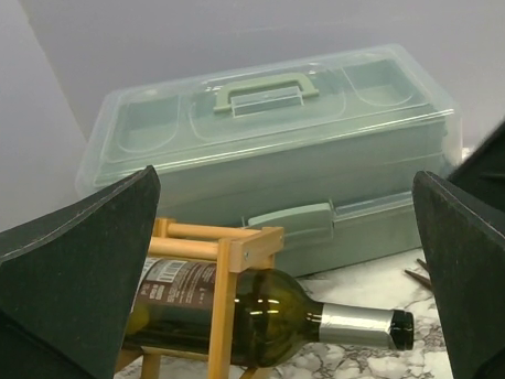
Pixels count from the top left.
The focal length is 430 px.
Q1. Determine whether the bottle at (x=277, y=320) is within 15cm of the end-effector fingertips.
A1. no

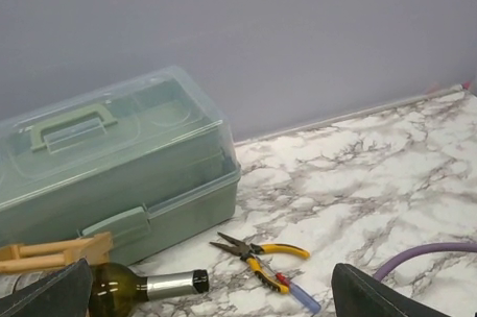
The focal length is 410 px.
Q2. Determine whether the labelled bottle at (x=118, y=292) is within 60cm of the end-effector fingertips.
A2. yes

